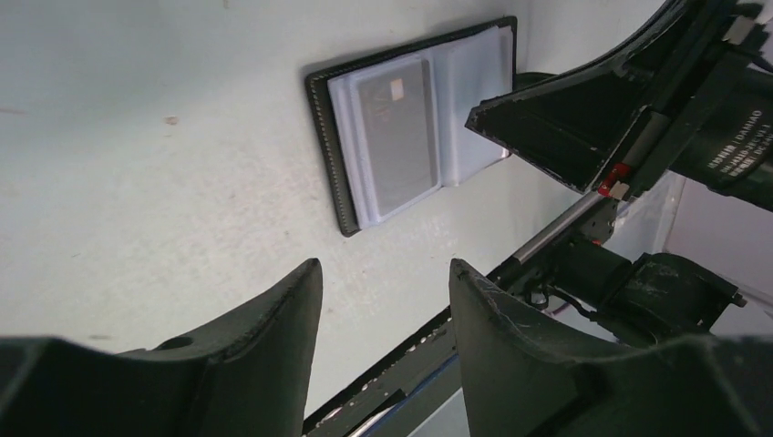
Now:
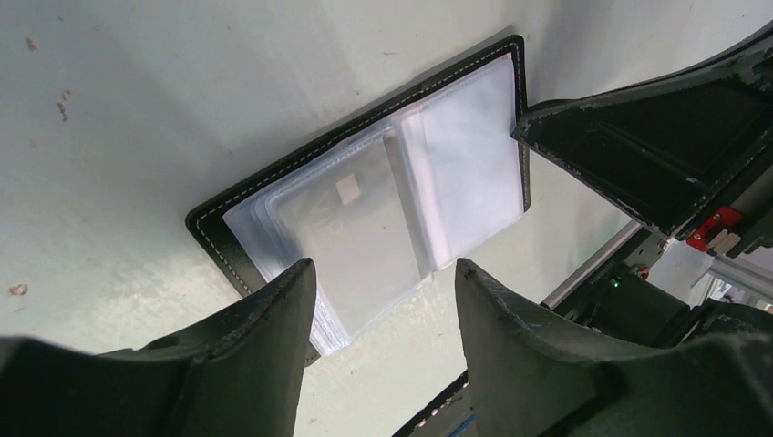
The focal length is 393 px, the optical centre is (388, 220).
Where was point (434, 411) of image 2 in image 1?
[422, 339]
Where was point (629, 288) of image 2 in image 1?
[583, 248]
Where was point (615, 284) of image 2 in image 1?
[572, 246]
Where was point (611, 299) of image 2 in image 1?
[569, 258]
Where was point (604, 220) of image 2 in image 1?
[563, 189]
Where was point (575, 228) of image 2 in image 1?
[539, 189]
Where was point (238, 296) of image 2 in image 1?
[298, 169]
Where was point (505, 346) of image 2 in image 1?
on the gripper
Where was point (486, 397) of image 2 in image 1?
on the gripper
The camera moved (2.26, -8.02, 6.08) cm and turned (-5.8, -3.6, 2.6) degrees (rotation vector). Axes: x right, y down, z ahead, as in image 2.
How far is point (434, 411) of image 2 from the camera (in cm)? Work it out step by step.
Same point in image 1: (422, 339)
Lens distortion: small
Corrected for the turn = (422, 339) rotated by (5.8, 3.6, -2.6) degrees = (450, 295)
Parallax in y = 295 − 411 = -116 px
Pixels from centre = 295 − 220 = 75 px
Depth = (focal length × move down − pixels from centre × move ahead) / parallax = (393 × (-8.02) − 75 × 6.08) / (-116) = (-3151.86 − 456) / (-116) = -3607.86 / (-116) = 31.1 cm
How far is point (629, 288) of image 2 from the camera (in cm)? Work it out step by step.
Same point in image 1: (583, 248)
Lens distortion: small
Corrected for the turn = (583, 248) rotated by (5.8, 3.6, -2.6) degrees = (615, 199)
Parallax in y = 199 − 288 = -89 px
Pixels from centre = 199 − 220 = -21 px
Depth = (focal length × move down − pixels from centre × move ahead) / parallax = (393 × (-8.02) − (-21) × 6.08) / (-89) = (-3151.86 − (-127.68)) / (-89) = -3024.18 / (-89) = 34.0 cm
